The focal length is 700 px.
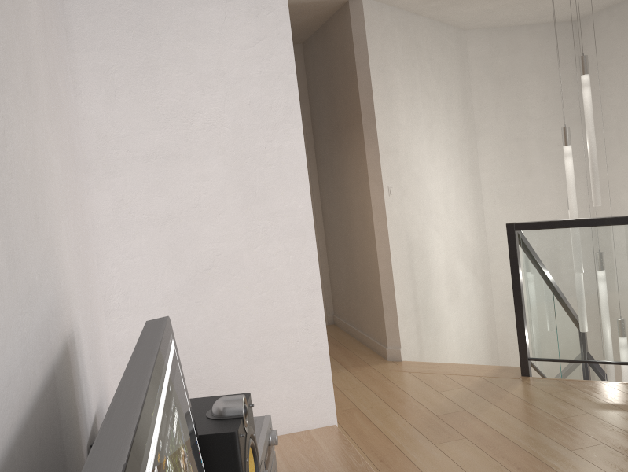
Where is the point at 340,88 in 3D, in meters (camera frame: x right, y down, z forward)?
(0.21, -1.18, 5.58)

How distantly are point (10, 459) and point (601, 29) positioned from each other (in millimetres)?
7314

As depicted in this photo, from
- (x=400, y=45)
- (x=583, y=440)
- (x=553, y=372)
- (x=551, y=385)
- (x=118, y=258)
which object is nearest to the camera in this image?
(x=118, y=258)

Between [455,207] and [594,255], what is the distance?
7.16 ft

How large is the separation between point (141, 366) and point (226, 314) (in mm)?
1166

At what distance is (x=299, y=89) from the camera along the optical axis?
21.6 feet

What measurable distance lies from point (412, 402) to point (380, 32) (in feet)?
8.93

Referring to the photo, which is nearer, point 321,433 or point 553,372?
point 321,433

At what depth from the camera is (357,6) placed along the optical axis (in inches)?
199

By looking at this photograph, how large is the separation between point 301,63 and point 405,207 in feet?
6.47

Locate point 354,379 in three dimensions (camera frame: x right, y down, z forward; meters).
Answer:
(0.28, 1.01, 4.95)

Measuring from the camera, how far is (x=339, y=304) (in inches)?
257

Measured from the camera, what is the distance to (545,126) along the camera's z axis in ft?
23.7

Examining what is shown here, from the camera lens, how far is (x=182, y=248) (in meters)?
1.88

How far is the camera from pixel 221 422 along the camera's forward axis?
117 cm

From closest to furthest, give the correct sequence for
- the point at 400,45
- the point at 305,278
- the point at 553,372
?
the point at 305,278
the point at 553,372
the point at 400,45

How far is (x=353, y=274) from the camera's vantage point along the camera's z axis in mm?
5955

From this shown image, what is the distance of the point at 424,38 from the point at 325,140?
47.9 inches

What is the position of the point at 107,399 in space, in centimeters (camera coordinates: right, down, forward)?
(-48, 38, 161)

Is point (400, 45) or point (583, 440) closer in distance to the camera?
point (583, 440)

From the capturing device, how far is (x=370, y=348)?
5.71 m

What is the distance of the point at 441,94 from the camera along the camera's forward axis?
6.28 metres

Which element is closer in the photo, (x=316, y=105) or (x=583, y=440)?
(x=583, y=440)
